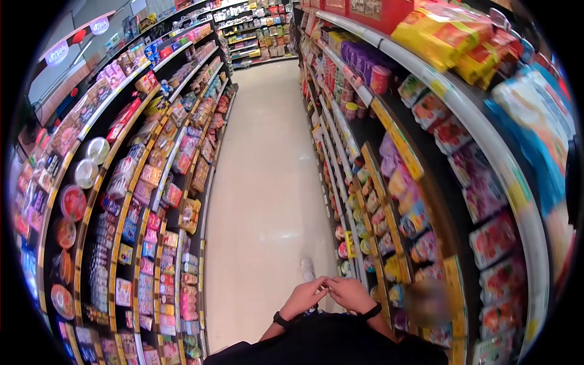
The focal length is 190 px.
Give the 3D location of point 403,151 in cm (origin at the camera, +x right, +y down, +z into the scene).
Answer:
(27.5, -8.3, 42.0)

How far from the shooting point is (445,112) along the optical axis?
1.176ft

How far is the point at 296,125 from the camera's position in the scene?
7.649 ft

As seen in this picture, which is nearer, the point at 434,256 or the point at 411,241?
the point at 434,256

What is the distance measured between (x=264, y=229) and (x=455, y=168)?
1.820m

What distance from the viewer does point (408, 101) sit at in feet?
1.534

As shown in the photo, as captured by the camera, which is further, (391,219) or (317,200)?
(317,200)

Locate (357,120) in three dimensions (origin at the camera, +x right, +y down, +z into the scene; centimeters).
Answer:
(32.9, -33.3, 92.1)

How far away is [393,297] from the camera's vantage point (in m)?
0.540

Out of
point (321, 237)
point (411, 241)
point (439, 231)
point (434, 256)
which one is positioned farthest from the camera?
point (321, 237)

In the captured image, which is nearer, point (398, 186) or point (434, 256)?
point (434, 256)

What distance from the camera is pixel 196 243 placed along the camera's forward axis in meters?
1.575

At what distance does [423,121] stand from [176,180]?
1.912 meters

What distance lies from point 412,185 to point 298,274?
1.329 meters

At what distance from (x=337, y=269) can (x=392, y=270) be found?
876 mm

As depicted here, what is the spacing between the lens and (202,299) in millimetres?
1293

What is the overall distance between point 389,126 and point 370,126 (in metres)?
0.452

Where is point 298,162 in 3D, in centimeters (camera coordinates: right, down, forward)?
(2.5, -22.9, 203.2)

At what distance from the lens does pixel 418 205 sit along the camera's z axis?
425 mm

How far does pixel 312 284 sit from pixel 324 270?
1.065m

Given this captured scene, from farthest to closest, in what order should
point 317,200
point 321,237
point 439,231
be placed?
point 317,200
point 321,237
point 439,231

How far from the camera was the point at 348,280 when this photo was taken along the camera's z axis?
0.451 meters

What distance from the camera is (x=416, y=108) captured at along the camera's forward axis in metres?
0.429
